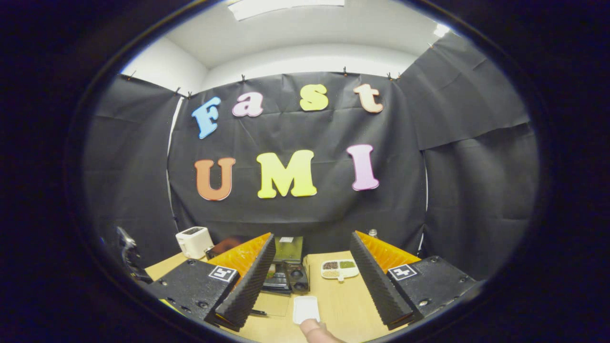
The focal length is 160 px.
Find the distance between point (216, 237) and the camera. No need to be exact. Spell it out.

seven hundred sixty-five millimetres

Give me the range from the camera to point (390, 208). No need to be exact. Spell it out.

eight hundred eighty-two millimetres

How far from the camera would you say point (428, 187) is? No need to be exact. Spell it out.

eight hundred seventeen millimetres

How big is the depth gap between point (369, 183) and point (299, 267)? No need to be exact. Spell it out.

five hundred twenty-four millimetres

